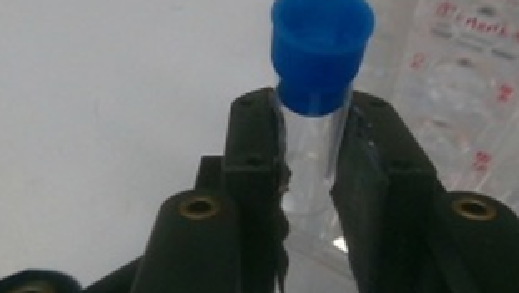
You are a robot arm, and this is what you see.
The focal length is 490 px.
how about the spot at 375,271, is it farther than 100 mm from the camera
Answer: Nope
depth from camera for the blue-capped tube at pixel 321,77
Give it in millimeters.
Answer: 67 mm
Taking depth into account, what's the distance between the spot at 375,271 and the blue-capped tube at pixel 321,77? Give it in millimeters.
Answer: 35 mm
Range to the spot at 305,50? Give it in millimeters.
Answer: 63 mm
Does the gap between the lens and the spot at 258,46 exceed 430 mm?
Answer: Nope
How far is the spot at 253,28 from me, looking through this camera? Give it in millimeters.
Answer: 243 mm
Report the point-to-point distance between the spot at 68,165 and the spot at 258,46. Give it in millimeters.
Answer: 102 mm
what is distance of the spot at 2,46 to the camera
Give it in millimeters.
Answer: 243 mm
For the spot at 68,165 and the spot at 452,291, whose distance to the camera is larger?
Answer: The spot at 68,165
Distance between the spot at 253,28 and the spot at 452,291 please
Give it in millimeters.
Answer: 197 mm
